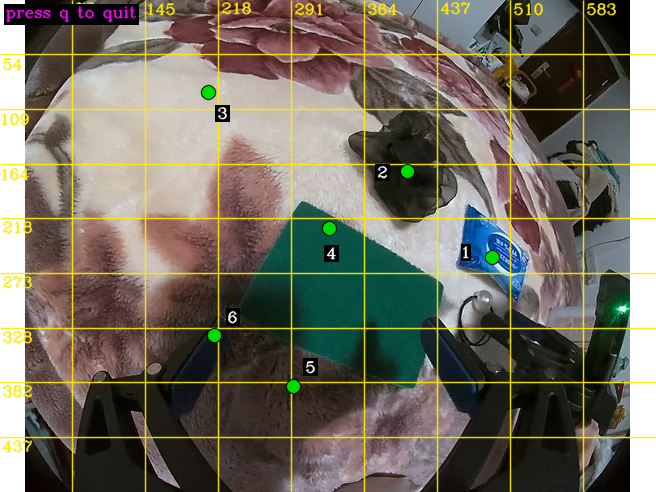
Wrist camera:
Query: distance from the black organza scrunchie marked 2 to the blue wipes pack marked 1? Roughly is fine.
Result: 14 cm.
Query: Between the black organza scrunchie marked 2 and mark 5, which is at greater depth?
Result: The black organza scrunchie marked 2.
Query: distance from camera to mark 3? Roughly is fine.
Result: 18 cm.
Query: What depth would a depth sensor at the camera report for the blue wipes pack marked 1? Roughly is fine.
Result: 20 cm.
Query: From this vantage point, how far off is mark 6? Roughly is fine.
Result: 9 cm.
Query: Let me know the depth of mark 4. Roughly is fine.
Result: 18 cm.
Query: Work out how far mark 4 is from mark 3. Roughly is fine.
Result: 20 cm.
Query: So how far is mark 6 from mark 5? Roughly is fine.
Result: 7 cm.
